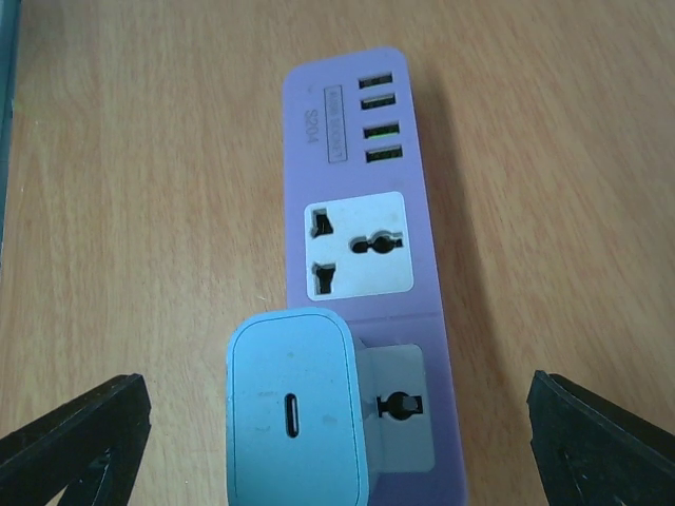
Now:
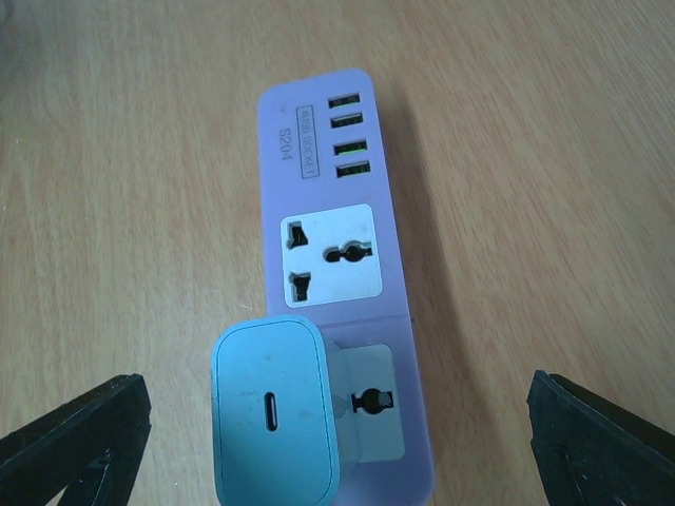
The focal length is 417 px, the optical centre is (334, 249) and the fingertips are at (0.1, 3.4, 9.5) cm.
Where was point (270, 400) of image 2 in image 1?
[291, 402]
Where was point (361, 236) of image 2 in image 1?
[391, 226]
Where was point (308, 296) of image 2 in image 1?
[332, 289]
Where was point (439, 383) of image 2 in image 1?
[470, 388]
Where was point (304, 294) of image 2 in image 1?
[327, 287]
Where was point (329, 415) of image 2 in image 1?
[357, 422]
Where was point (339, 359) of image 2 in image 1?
[364, 359]
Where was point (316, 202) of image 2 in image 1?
[343, 189]
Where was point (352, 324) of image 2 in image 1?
[380, 321]
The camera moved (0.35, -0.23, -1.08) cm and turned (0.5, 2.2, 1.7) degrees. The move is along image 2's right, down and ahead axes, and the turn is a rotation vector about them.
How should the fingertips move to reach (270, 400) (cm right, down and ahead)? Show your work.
Same point in image 1: (291, 402)
Lens distortion: small
With the camera's turn undone = (291, 402) rotated by (-0.5, -2.2, -1.7) degrees = (279, 408)
Shift in x = 279 - 270 = 9 px, too small to triangulate
Depth ≈ 9.4 cm
Right of the camera = (x - centre x) * depth / focal length = (270 - 334) * 9.4 / 417 = -1.4 cm
Down from the camera = (y - centre y) * depth / focal length = (400 - 249) * 9.4 / 417 = 3.4 cm
Offset = (right, down, depth) - fingertips = (-1.4, 3.4, 9.4) - (0.1, 3.4, 9.5) = (-1.5, 0.0, -0.1) cm
Between the fingers? yes
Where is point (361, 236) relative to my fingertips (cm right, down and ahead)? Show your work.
Same point in image 1: (391, 226)
Lens distortion: small
With the camera's turn undone = (391, 226) rotated by (-0.5, -2.2, -1.7) degrees = (374, 228)
Shift in x = 374 - 361 = 13 px
Pixels from centre = 374 - 334 = 40 px
Depth = (focal length * move right - pixels from centre * move ahead) / shift = (417 * 0.35 - 40 * (-1.08)) / 13 = (145.95 - (-43.2)) / 13 = 189.15 / 13 = 14.6 cm
Right of the camera = (x - centre x) * depth / focal length = (361 - 334) * 14.6 / 417 = 0.9 cm
Down from the camera = (y - centre y) * depth / focal length = (236 - 249) * 14.6 / 417 = -0.5 cm
Offset = (right, down, depth) - fingertips = (0.9, -0.5, 14.6) - (0.1, 3.4, 9.5) = (0.8, -3.9, 5.1) cm
Between the fingers? no
